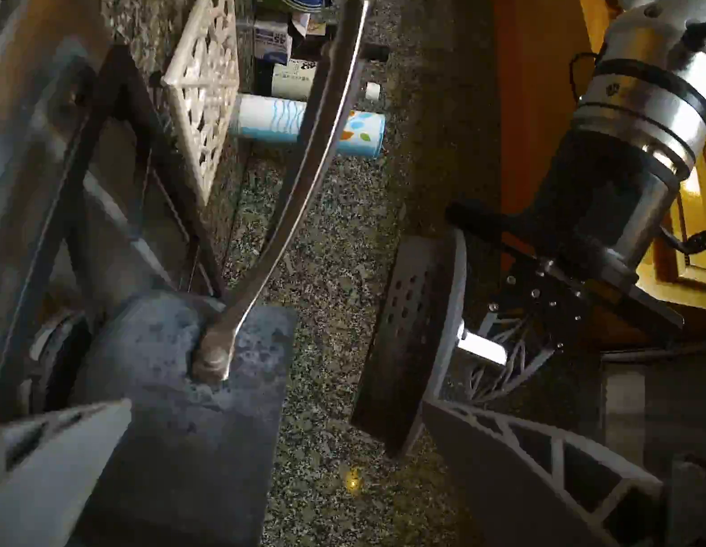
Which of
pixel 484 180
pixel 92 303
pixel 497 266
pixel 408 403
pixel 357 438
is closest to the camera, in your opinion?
pixel 92 303

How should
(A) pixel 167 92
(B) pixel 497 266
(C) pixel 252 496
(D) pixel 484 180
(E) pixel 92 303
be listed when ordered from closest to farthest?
(C) pixel 252 496, (E) pixel 92 303, (A) pixel 167 92, (B) pixel 497 266, (D) pixel 484 180

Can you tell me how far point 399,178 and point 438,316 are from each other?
592 millimetres

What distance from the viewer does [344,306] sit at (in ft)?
2.29

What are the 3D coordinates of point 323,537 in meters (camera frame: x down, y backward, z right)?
(0.374, -0.587, -0.034)

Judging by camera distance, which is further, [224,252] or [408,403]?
[224,252]

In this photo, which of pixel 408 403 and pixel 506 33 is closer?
pixel 408 403

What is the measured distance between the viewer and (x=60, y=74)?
164 millimetres

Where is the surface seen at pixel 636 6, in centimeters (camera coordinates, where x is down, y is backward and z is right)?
(-15.4, -23.7, 16.8)

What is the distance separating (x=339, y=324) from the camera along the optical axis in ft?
2.26

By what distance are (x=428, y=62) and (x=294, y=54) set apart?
33.2 cm

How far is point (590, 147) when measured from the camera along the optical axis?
23.7 cm

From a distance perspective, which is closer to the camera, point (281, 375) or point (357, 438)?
point (281, 375)

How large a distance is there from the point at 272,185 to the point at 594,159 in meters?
0.58

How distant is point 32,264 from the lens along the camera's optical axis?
0.419ft

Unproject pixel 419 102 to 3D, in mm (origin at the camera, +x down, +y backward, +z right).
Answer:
(-327, -849, 131)

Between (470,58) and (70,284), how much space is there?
0.93m

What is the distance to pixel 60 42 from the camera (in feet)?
0.52

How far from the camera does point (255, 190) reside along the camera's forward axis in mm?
737

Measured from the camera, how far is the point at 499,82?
89.0cm

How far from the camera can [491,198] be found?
31.65 inches

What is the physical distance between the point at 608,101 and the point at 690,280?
1.107 feet

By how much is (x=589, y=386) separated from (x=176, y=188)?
26.70 inches
